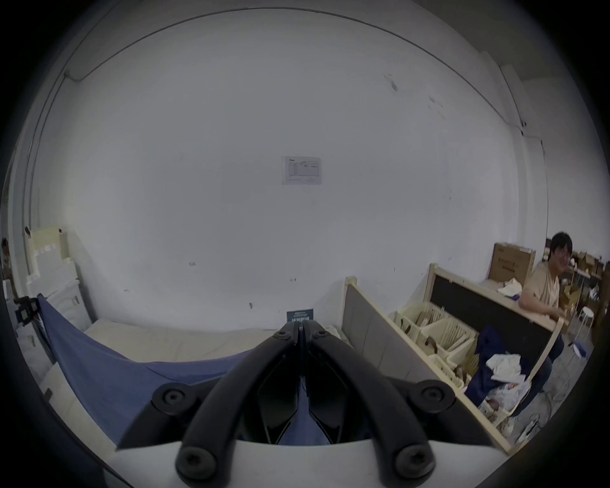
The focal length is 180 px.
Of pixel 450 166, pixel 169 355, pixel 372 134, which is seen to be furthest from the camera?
pixel 450 166

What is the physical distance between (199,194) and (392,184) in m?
1.262

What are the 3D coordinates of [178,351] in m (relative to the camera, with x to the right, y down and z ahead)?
(-0.716, 0.605, 0.738)

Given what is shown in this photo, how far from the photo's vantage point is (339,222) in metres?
1.113

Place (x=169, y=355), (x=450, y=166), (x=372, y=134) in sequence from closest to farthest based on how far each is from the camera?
(x=169, y=355) < (x=372, y=134) < (x=450, y=166)

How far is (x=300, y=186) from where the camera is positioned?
1.028m

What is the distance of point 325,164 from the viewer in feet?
3.375

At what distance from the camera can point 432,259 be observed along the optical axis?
1.351 meters

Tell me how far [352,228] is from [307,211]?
1.043ft

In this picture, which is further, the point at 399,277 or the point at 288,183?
the point at 399,277

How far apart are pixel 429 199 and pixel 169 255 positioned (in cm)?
195.0

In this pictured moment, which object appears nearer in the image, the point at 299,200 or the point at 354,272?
the point at 299,200

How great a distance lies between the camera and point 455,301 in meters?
1.008

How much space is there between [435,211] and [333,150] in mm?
1015

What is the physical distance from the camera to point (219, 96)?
80.2cm

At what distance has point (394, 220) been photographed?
1194 mm

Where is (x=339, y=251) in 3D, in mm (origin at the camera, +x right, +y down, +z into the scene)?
(223, 45, 1150)

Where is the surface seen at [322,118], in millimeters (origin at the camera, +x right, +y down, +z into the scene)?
(108, -803, 964)

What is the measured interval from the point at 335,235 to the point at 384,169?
0.591 meters

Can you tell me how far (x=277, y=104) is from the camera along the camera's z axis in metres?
0.894

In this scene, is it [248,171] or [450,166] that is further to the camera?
[450,166]

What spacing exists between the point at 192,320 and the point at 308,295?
83.0 cm

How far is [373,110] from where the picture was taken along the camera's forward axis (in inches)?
39.61
